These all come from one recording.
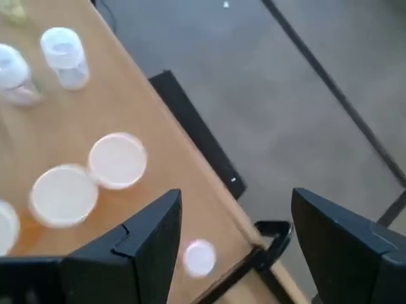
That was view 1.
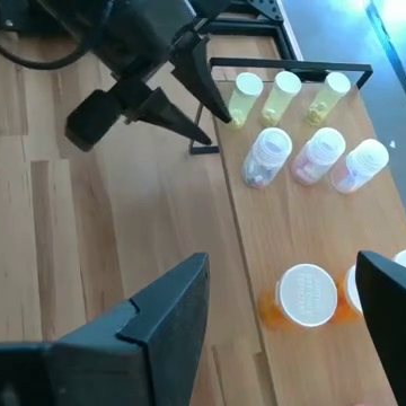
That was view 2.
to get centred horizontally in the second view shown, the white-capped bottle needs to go left.
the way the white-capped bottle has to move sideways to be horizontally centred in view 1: right.
